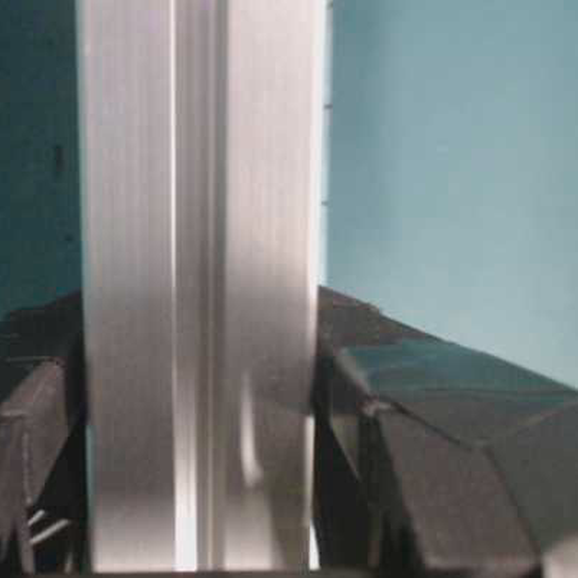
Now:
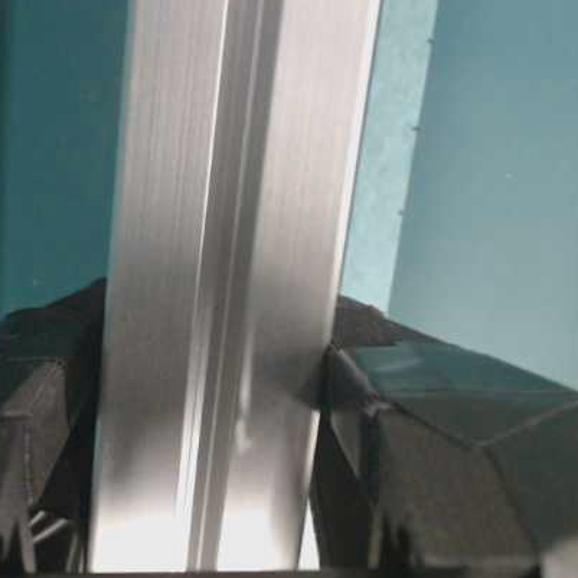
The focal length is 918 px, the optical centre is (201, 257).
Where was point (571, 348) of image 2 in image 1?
[508, 302]
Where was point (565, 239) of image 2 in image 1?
[483, 184]
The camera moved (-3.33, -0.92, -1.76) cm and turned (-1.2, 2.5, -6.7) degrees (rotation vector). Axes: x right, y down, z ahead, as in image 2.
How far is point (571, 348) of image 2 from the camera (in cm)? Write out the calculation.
Same point in image 1: (508, 302)
Lens distortion: small
With the camera's turn undone = (508, 302) rotated by (1.2, -2.5, 6.7) degrees = (458, 315)
Parallax in x = 458 − 571 = -113 px
Pixels from centre = 458 − 201 = 257 px
Depth = (focal length × move right − pixels from centre × move ahead) ÷ parallax = (918 × (-3.33) − 257 × (-1.76)) ÷ (-113) = (-3056.94 − (-452.32)) ÷ (-113) = -2604.62 ÷ (-113) = 23.0 cm
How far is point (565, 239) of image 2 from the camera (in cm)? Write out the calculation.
Same point in image 1: (483, 184)
Lens distortion: small
With the camera's turn undone = (483, 184) rotated by (1.2, -2.5, 6.7) degrees = (448, 196)
Parallax in x = 448 − 565 = -117 px
Pixels from centre = 448 − 201 = 247 px
Depth = (focal length × move right − pixels from centre × move ahead) ÷ parallax = (918 × (-3.33) − 247 × (-1.76)) ÷ (-117) = (-3056.94 − (-434.72)) ÷ (-117) = -2622.22 ÷ (-117) = 22.4 cm
